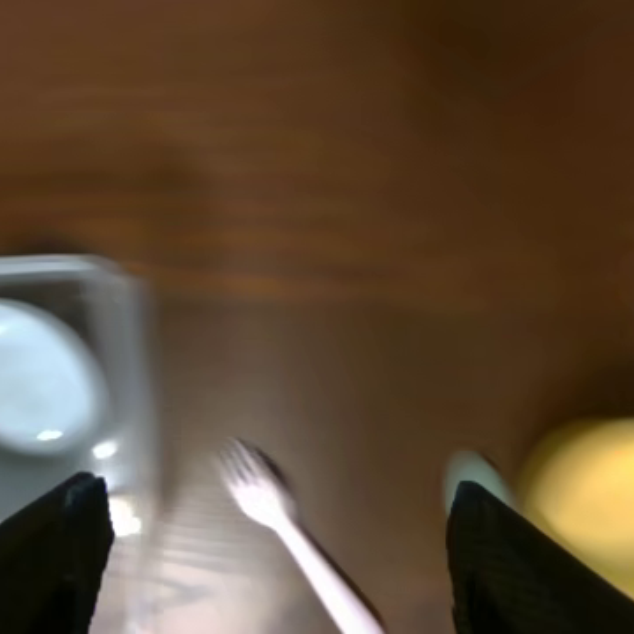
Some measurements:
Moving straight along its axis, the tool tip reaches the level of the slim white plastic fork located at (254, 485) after 20.2 centimetres.
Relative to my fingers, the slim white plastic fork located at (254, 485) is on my left.
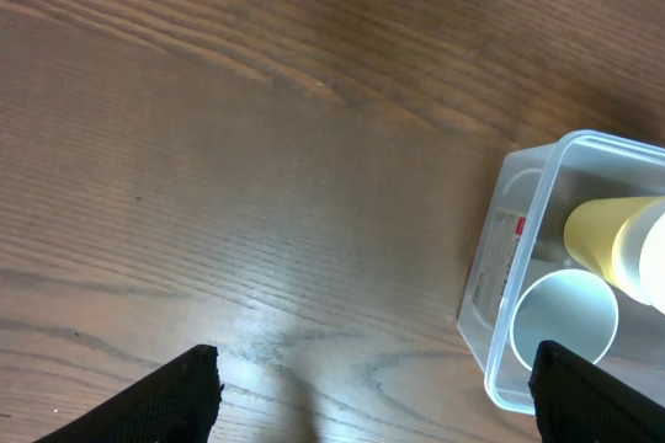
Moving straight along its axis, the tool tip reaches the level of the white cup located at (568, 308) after 16.9 centimetres.
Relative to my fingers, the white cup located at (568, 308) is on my right.
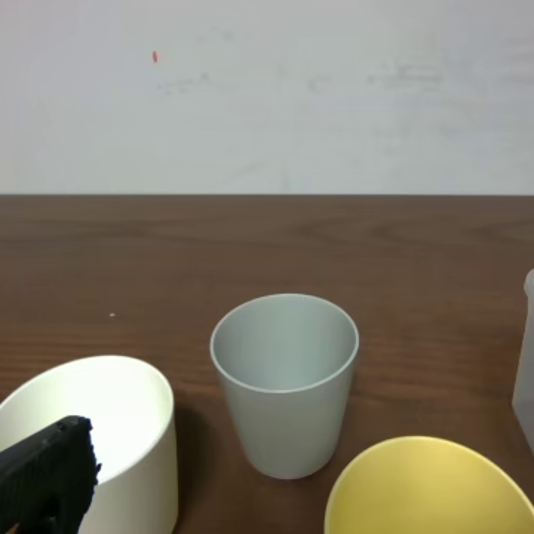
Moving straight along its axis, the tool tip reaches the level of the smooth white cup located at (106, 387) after 11.5 centimetres.
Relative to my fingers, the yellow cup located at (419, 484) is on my right.
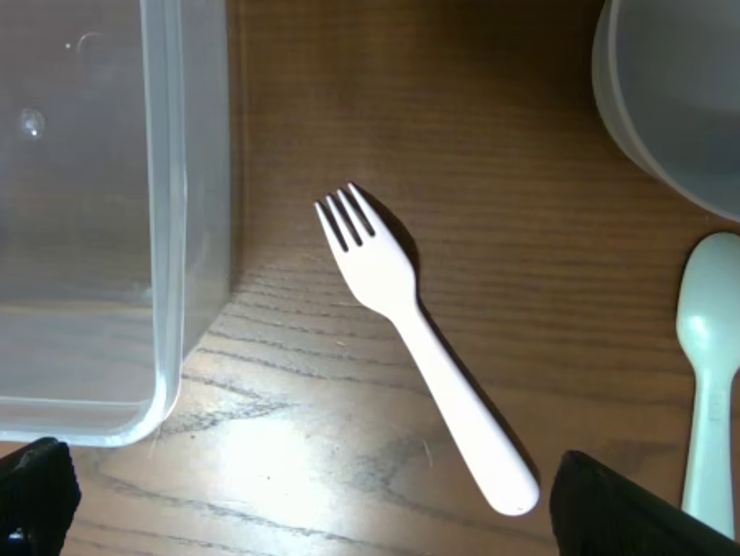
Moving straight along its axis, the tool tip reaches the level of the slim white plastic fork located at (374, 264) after 12.9 centimetres.
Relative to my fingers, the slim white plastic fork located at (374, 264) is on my right.
